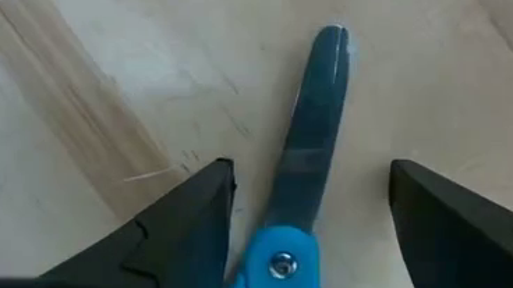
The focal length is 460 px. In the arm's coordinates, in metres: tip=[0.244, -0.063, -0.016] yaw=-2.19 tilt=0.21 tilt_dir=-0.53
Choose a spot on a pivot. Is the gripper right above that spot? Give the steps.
Pivot: pixel (282, 266)
Spot straight below the gripper: (320, 186)
Gap right in the picture ≈ -0.009 m
Gap up in the picture ≈ -0.018 m
Picture right, in the arm's axes = (cos(yaw), sin(yaw)) = (cos(-2.19), sin(-2.19)) = (-0.580, -0.814)
Picture up, in the arm's axes = (-sin(yaw), cos(yaw)) = (0.814, -0.580)
Move = gap right × picture right + gap up × picture up = -0.009 × (-0.580, -0.814) + (-0.018) × (0.814, -0.580) = (-0.009, 0.018) m
New position = tip + move = (0.244, -0.063) + (-0.009, 0.018) = (0.235, -0.045) m
Distance to move = √((-0.009)² + 0.018²) = 0.02012 m
Lined up (within 0.02 m)? 0.02012 ≥ 0.02, so no
